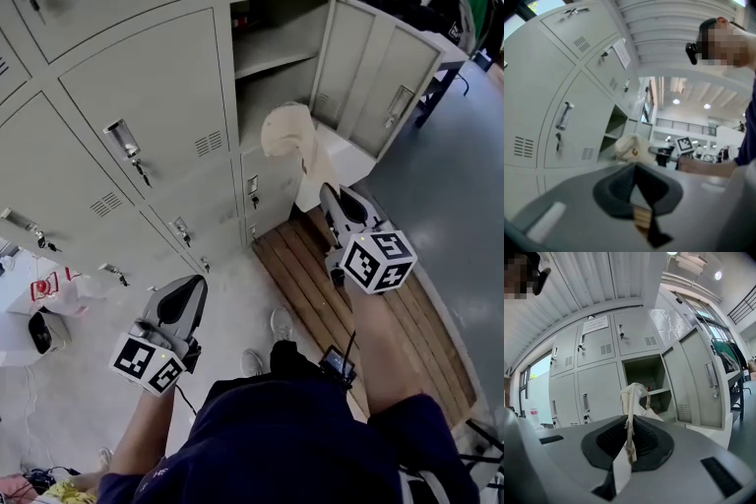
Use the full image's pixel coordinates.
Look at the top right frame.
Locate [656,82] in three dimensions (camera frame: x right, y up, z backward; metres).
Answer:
(1.606, 2.751, -4.043)

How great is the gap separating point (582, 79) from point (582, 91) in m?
0.06

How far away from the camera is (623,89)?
0.57 metres

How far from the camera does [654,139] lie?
20.134ft

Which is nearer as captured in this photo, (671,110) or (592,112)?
(592,112)

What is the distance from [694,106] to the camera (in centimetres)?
503.6

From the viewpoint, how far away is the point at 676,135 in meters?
5.52

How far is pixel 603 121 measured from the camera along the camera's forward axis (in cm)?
43.9

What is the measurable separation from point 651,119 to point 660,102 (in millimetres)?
1658

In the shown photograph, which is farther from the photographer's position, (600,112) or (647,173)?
(600,112)

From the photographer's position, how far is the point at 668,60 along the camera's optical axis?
3.920 ft

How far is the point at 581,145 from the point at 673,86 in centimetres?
590.0

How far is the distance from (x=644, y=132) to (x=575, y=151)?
557 millimetres

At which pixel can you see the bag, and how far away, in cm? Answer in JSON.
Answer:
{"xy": [626, 147], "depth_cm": 39.3}

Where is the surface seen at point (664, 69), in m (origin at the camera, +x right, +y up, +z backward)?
(0.681, 1.166, -1.202)

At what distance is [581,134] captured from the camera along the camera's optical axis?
0.32 metres

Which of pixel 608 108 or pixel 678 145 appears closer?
pixel 678 145

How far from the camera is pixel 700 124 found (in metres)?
4.76
